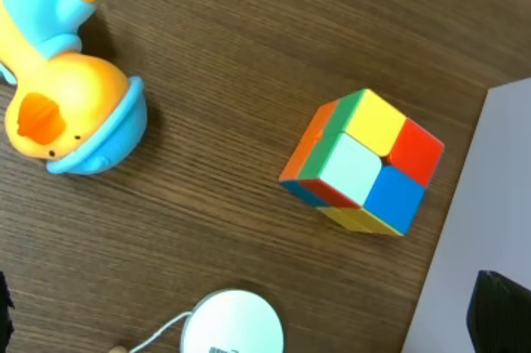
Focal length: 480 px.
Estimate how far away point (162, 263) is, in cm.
23.2
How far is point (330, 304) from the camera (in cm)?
25.3
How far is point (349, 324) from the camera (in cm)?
25.4
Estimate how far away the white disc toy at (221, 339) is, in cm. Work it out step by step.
True size ≈ 5.1 cm
Edge pixels: (180, 339), (284, 339)
Apparent size = 284 − 180 = 104 px
Depth = focal length × true size ÷ apparent size = 480 × 5.1 ÷ 104 = 23.5 cm
